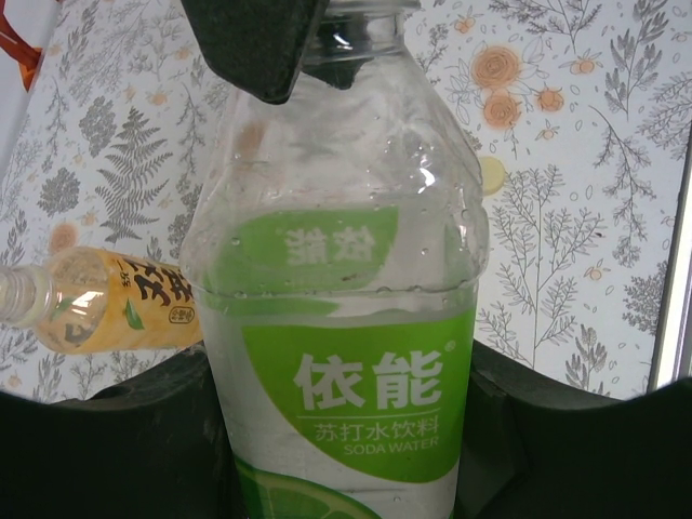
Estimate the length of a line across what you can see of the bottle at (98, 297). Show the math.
Real size ~ 5.8 cm
Edge pixels: (96, 249), (102, 350)
Size in the image = sqrt((102 - 96)**2 + (350 - 249)**2) = 101 px
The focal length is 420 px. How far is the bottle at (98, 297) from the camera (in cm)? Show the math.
Distance from the camera = focal length * real size / size in the image = 420 * 5.8 / 101 = 24.1 cm
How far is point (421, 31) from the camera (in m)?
0.390
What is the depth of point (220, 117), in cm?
44.0
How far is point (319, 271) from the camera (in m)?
0.066
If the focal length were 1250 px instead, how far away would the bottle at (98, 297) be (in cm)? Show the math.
Distance from the camera = focal length * real size / size in the image = 1250 * 5.8 / 101 = 71.8 cm
